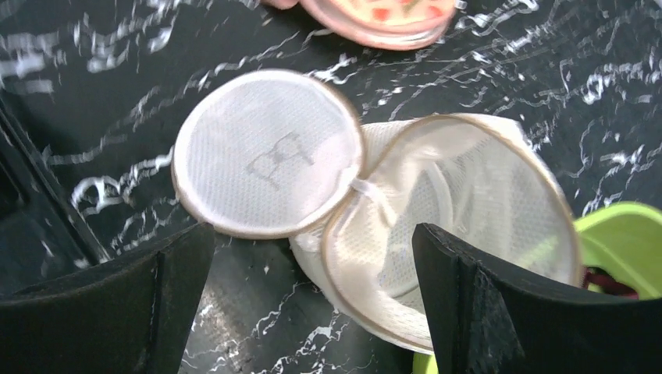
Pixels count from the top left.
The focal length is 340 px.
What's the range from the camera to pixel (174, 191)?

approximately 29.0 cm

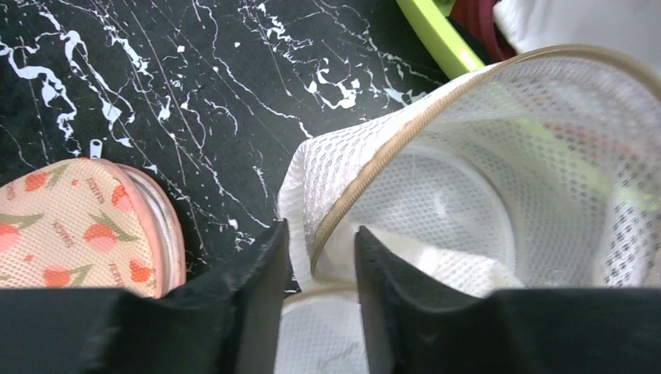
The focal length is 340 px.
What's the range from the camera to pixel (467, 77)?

approximately 11.8 cm

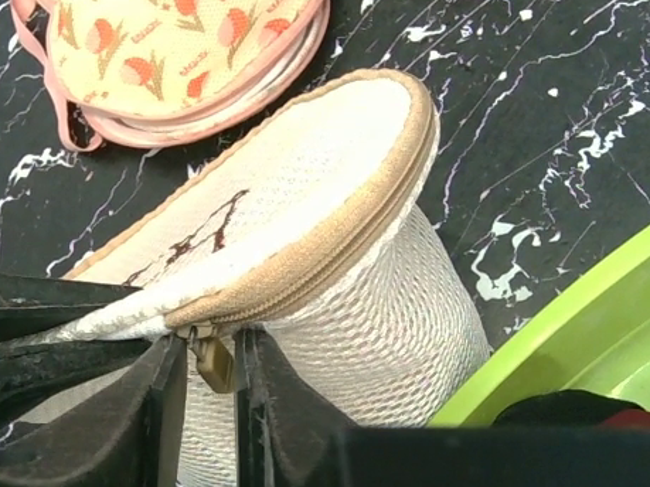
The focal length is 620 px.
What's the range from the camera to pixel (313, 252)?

approximately 13.5 cm

